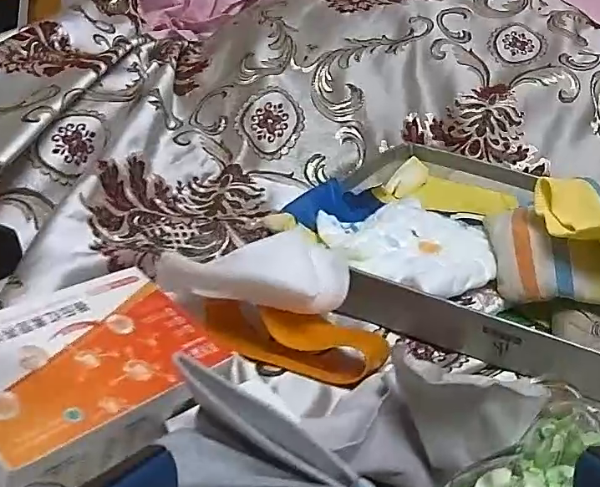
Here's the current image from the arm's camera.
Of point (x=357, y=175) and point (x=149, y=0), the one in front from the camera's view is point (x=357, y=175).
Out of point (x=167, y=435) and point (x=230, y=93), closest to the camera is point (x=167, y=435).
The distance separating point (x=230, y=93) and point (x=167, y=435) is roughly 17 inches.
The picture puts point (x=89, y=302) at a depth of 10 inches.
